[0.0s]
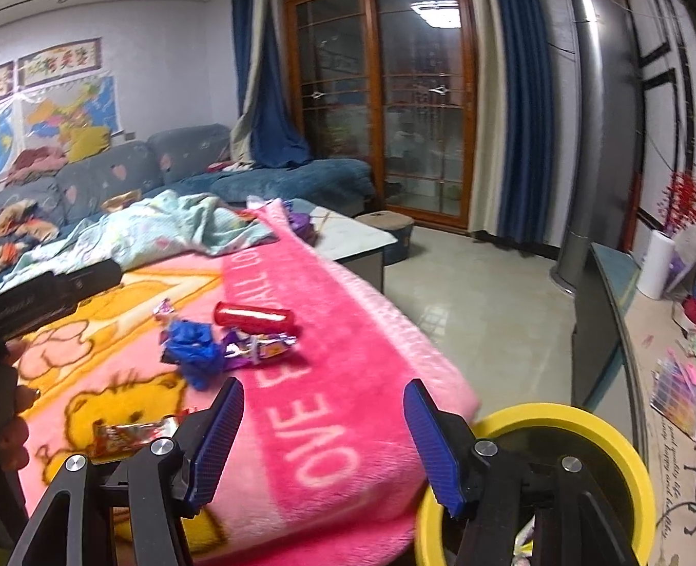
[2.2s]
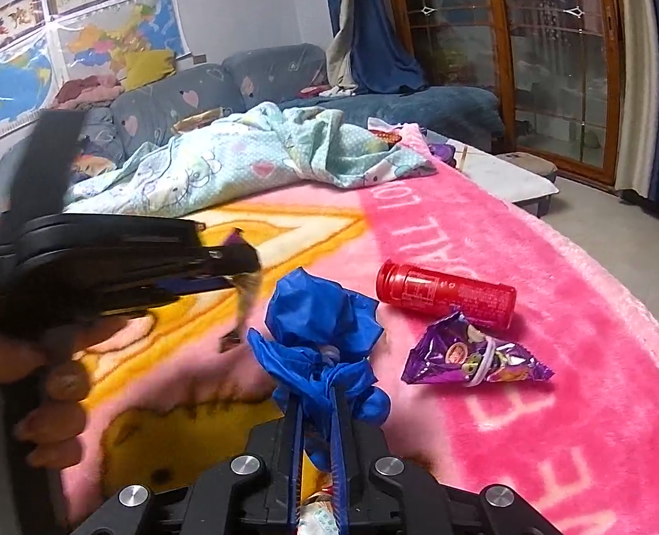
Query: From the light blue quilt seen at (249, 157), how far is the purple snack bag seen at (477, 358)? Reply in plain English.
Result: Going straight from the light blue quilt seen at (249, 157) to the purple snack bag seen at (477, 358) covers 43cm.
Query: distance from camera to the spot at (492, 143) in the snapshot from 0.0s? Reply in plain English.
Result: The camera depth at the spot at (492, 143) in the snapshot from 0.0s is 171cm.
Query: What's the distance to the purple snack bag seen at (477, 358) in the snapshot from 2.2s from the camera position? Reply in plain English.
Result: The camera sees the purple snack bag seen at (477, 358) in the snapshot from 2.2s at a depth of 18cm.
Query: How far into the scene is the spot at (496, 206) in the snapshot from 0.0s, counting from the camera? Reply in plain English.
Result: The distance between the lens and the spot at (496, 206) in the snapshot from 0.0s is 184cm.
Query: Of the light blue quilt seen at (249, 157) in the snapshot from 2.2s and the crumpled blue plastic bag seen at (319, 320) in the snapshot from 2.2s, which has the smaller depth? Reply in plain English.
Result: Of the light blue quilt seen at (249, 157) in the snapshot from 2.2s and the crumpled blue plastic bag seen at (319, 320) in the snapshot from 2.2s, the one in front from the camera's view is the crumpled blue plastic bag.
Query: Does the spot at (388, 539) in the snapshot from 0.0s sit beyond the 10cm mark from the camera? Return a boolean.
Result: true
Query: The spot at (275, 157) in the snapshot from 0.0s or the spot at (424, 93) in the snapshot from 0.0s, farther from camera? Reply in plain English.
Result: Of the spot at (275, 157) in the snapshot from 0.0s and the spot at (424, 93) in the snapshot from 0.0s, the more distant from the viewpoint is the spot at (275, 157) in the snapshot from 0.0s.
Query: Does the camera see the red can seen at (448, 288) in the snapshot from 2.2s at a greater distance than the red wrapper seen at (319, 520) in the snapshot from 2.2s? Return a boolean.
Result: true
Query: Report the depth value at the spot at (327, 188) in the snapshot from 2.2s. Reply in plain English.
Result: Measured from the camera, the spot at (327, 188) in the snapshot from 2.2s is 48cm away.
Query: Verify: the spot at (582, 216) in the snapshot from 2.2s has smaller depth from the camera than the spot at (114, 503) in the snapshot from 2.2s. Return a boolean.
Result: false
